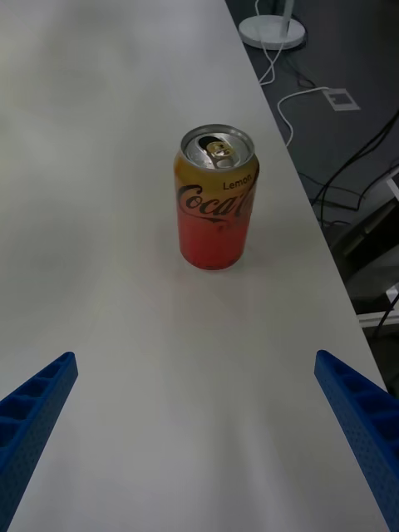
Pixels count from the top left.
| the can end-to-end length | 0.127 metres. |
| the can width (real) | 0.060 metres. |
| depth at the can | 0.227 metres. |
